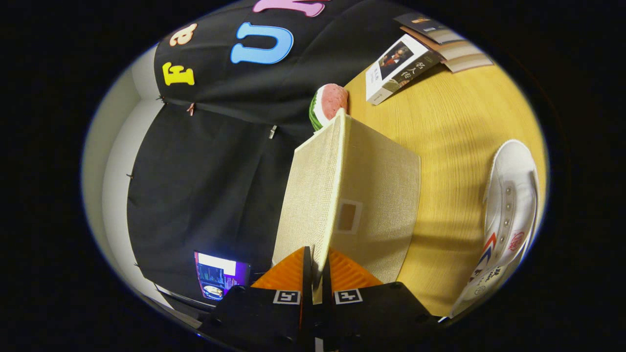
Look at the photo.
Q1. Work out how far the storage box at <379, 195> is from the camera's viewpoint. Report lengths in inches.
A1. 7

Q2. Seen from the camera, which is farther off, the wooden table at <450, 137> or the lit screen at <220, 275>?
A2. lit screen

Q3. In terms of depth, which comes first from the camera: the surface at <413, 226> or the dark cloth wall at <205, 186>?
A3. surface at <413, 226>

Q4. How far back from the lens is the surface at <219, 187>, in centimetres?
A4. 91

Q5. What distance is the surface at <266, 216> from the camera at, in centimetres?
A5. 99

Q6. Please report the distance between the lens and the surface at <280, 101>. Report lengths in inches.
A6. 33

